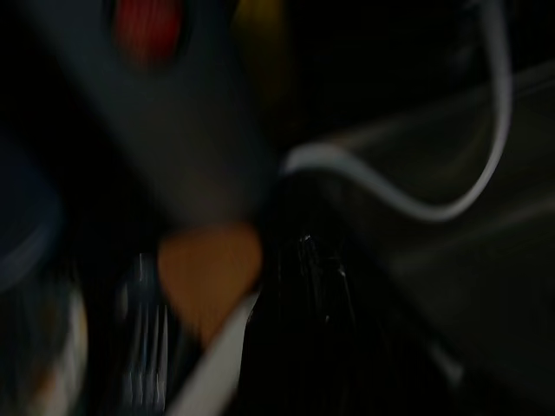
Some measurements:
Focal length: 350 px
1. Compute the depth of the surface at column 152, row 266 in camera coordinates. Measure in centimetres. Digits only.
27.5
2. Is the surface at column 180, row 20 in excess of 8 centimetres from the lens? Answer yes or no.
yes
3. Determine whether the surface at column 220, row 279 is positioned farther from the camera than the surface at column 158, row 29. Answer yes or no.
yes
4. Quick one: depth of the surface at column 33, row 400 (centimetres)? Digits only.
19.0
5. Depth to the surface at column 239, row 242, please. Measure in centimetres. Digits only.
27.7
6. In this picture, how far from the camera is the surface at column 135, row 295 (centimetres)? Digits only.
25.2
